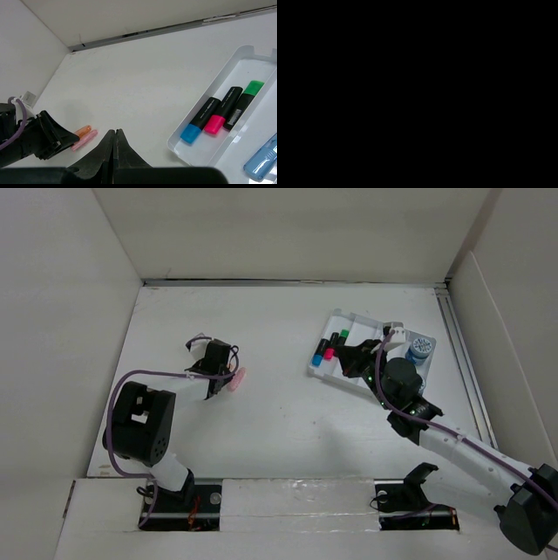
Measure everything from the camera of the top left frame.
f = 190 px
Query: How far ahead, along the approach direction, is the light blue tube at pixel (260, 158) from the gripper fingers, in centimetres?
Result: 4.2 centimetres.
Query: How far are the tips of the gripper jaws from the blue highlighter at pixel (198, 124), in centimetres?
Result: 25.6 centimetres.
Query: left or right to line up w/ the orange tube at pixel (83, 130)?
Result: Left.
Query: Still short of the pink highlighter at pixel (221, 117) after the jaws advance 20 centimetres straight ahead?
Result: No.
Query: How far in front of the tool tip does the green highlighter at pixel (247, 97) sit along the tool axis, ignoring sideways offset, in centimetres?
Result: 14.9 centimetres.
Query: Which direction, left or right, aligns the end effector with the green highlighter at pixel (247, 97)?
Result: Right.
